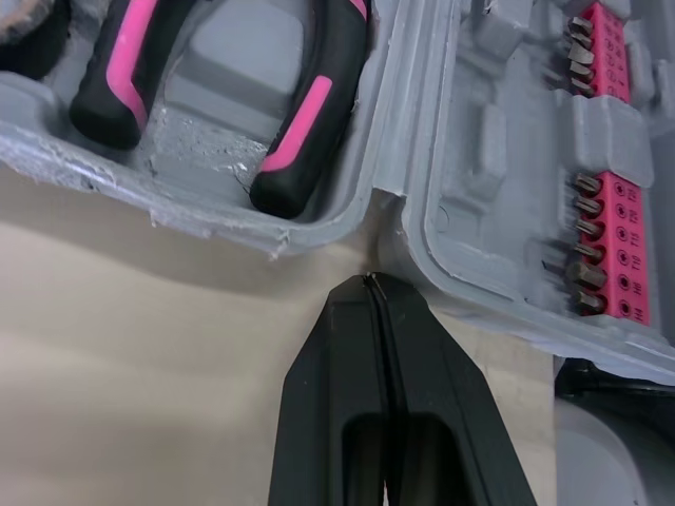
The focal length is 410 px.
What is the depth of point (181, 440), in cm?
8.0
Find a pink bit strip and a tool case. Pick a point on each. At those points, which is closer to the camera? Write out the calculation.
Pink bit strip: at (617, 210), depth ≈ 12.5 cm
Tool case: at (422, 158), depth ≈ 9.6 cm
Comparison: 9.6 < 12.5
Closer to the camera: tool case
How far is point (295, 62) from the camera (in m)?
0.10
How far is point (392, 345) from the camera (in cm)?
6.8
